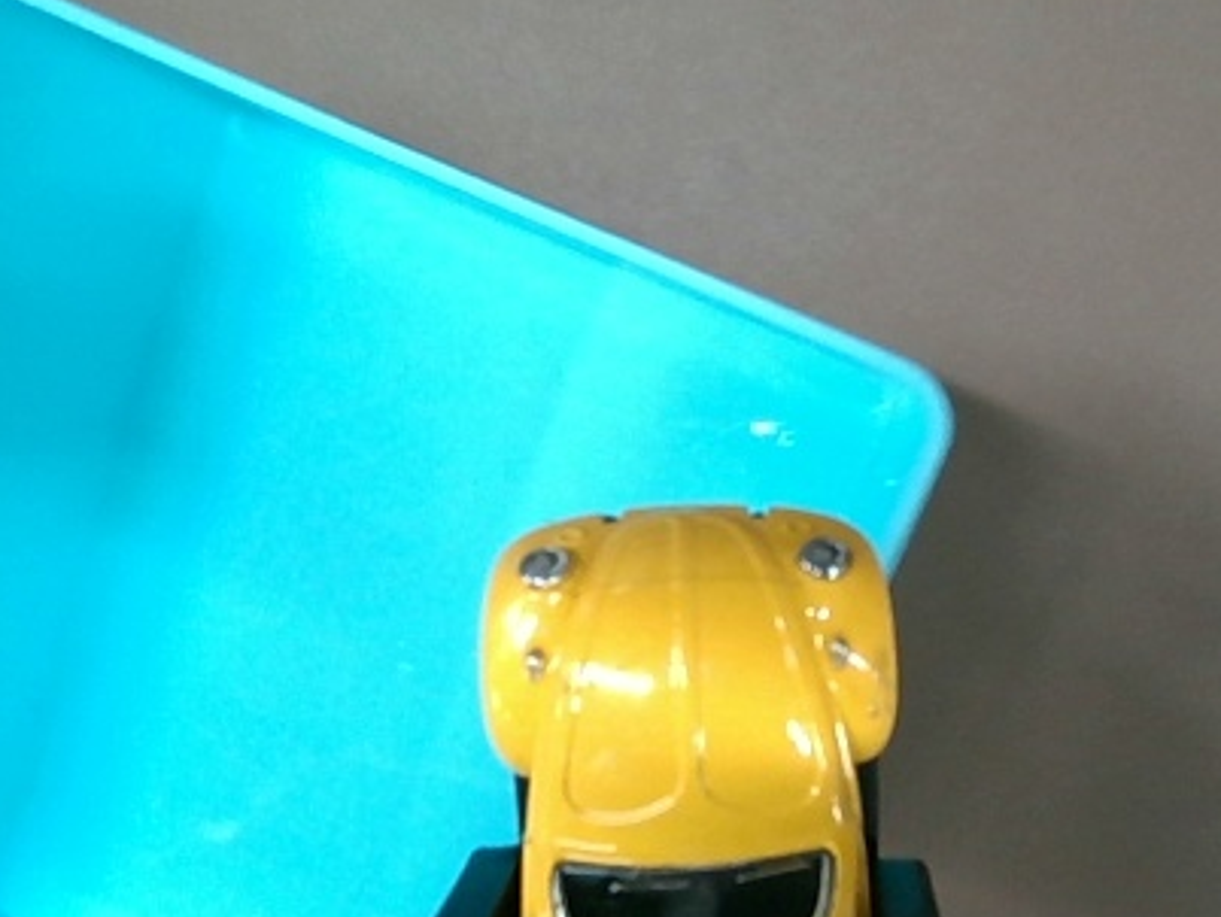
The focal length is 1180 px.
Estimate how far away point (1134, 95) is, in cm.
32.8
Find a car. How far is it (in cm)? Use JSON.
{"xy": [690, 663], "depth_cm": 13.2}
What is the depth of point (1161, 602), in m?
0.351
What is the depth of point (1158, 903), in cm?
36.7
